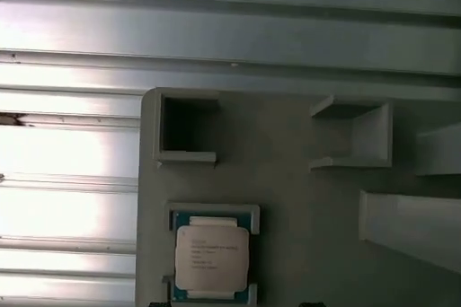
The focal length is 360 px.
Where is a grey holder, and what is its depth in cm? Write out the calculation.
Position in the image: (369, 118)
Endpoints: (350, 100), (350, 166)
Span in the image = 166 − 100 = 66 px
Real span ≈ 3.6 cm
Depth = focal length × real span / span in the image = 360 × 3.6 / 66 = 19.6 cm
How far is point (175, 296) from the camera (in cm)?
21.3
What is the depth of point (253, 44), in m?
0.23
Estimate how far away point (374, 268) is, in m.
0.23
